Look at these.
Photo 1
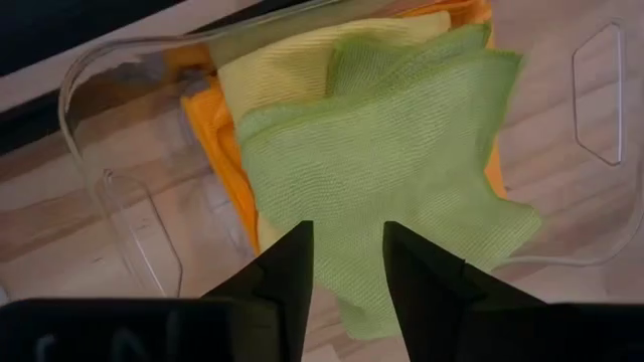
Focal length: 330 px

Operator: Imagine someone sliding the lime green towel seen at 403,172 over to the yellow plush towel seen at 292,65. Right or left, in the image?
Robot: Left.
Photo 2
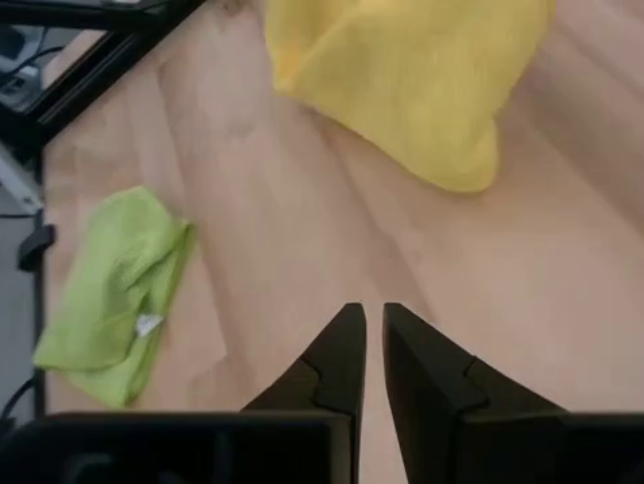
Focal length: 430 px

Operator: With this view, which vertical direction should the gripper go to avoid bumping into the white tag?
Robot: Up.
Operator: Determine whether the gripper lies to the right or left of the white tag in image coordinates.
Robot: Right.
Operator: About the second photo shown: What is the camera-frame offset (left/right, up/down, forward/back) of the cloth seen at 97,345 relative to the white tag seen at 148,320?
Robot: 1.6 in left; 0.7 in down; 0.1 in back.
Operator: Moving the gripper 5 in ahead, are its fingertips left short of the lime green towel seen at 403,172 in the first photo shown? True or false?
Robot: False.
